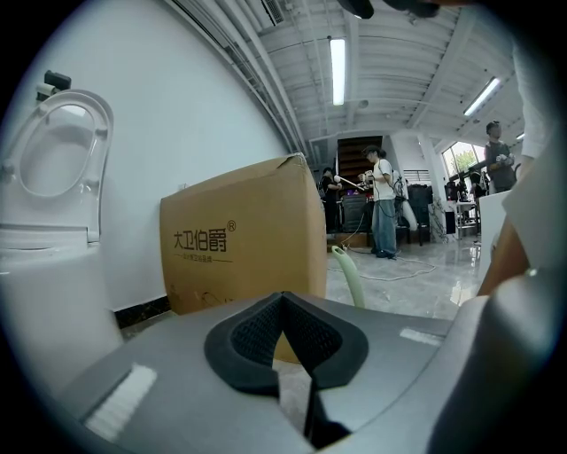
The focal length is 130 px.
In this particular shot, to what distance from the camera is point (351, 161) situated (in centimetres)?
344.6

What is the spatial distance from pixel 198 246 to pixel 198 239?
0.027m

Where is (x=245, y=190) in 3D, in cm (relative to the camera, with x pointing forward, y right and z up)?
(37.7, -11.4, 10.8)

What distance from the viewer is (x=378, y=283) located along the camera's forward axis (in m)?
0.824

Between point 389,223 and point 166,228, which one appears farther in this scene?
point 389,223

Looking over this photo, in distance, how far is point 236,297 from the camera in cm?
38.9

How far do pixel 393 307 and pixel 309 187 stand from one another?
2.419 feet

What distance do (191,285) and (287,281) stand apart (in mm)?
429

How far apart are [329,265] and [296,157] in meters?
1.380

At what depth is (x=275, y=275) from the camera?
348mm

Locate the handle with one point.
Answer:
(351, 279)

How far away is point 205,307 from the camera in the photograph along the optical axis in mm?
444

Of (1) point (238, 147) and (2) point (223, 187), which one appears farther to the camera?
(1) point (238, 147)

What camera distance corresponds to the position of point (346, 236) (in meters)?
2.658

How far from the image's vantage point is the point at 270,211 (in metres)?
0.354

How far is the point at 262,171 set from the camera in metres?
0.365

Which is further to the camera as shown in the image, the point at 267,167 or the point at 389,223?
the point at 389,223

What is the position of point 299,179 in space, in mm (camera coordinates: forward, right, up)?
(338, 40, 124)
